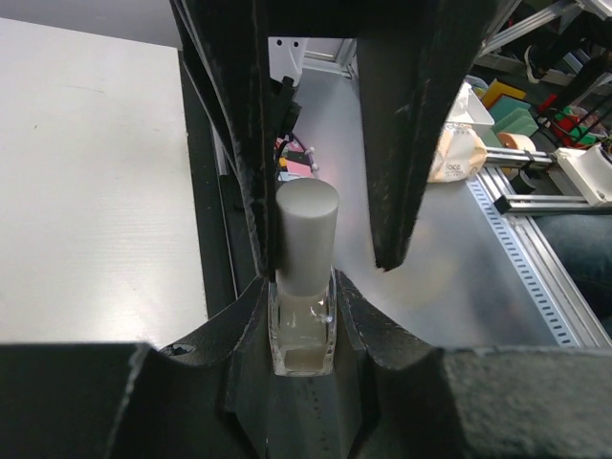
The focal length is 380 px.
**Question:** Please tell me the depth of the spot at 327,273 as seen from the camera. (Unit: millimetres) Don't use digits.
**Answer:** One hundred four millimetres

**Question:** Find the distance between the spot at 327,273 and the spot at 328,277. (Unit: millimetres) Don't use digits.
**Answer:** Three millimetres

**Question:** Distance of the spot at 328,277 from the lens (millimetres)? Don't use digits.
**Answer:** One hundred six millimetres

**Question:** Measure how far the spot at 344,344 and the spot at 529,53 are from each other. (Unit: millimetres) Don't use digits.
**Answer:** Three thousand one hundred seventy-seven millimetres

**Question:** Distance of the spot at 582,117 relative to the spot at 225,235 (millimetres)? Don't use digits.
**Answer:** Three thousand two hundred twenty millimetres

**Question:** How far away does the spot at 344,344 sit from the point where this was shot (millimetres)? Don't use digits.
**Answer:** Ninety-four millimetres

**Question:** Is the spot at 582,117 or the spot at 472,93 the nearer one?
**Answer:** The spot at 472,93

